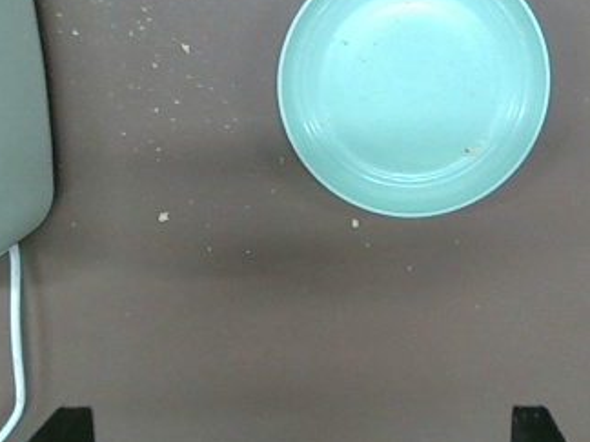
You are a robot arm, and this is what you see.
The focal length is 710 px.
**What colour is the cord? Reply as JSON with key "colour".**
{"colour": "white"}

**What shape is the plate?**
Round

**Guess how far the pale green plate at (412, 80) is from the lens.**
Depth: 518 mm.

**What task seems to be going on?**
Cleaning up crumbs, perhaps

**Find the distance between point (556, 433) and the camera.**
I'd say 134 mm.

